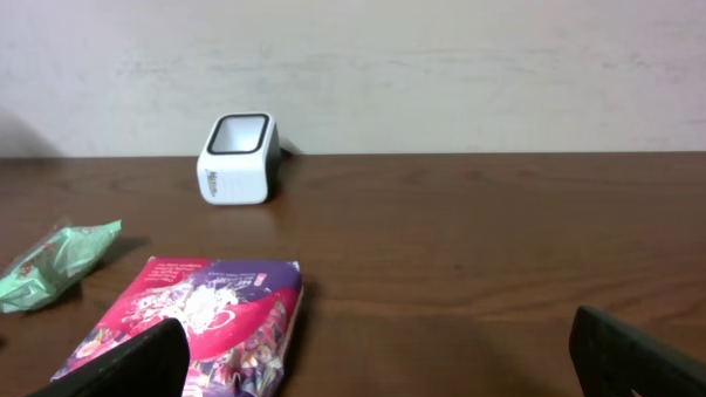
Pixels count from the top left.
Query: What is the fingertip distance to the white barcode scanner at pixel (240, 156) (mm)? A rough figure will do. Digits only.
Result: 421
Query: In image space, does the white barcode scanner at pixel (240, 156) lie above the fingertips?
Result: yes
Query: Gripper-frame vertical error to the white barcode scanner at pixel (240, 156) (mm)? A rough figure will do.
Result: 64 down
